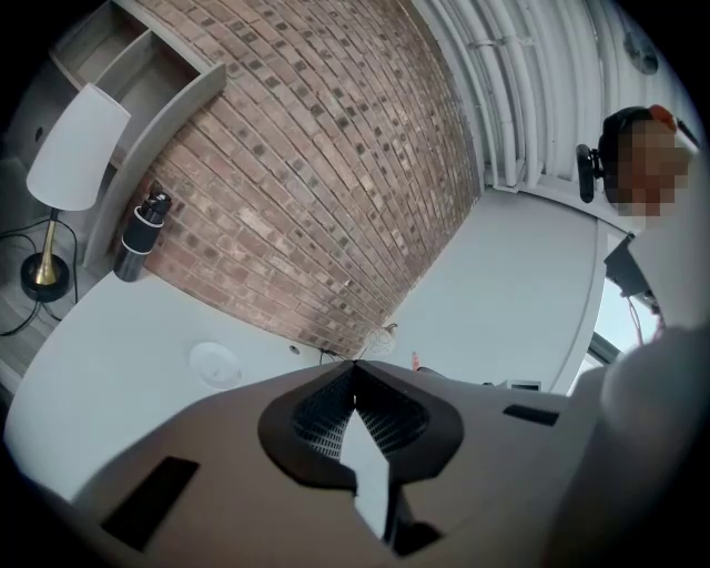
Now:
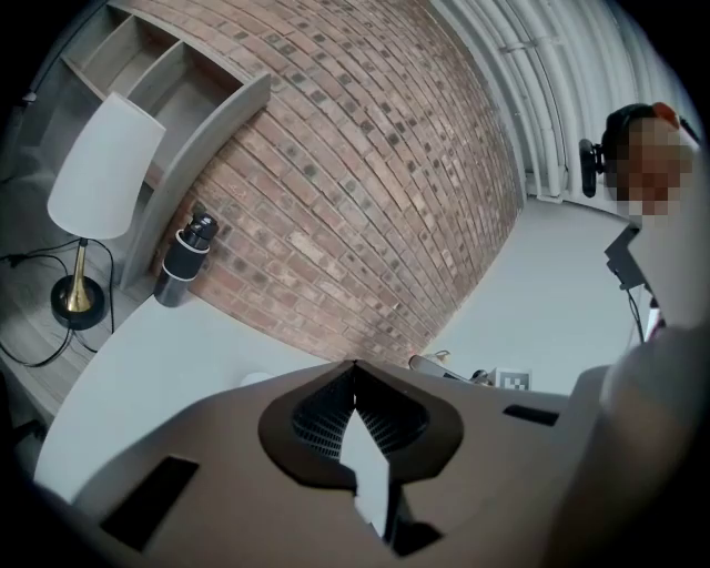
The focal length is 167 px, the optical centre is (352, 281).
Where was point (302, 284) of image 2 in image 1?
[252, 259]
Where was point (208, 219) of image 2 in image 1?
[163, 195]
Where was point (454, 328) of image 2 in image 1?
[408, 307]
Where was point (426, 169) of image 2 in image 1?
[375, 151]
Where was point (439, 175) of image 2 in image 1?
[389, 158]
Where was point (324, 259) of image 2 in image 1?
[272, 234]
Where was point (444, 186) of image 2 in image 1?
[394, 169]
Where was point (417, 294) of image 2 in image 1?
[368, 272]
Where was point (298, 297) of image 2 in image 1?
[249, 272]
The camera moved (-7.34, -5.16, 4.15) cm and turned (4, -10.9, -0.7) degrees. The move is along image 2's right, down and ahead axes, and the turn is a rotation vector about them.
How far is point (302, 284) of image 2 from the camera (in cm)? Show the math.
In image 1: (252, 259)
Lens distortion: too large to triangulate
Depth by eye ≈ 55.0 cm
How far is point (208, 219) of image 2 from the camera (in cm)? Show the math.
In image 1: (163, 195)
Lens distortion: too large to triangulate
Depth by eye ≈ 30.4 cm
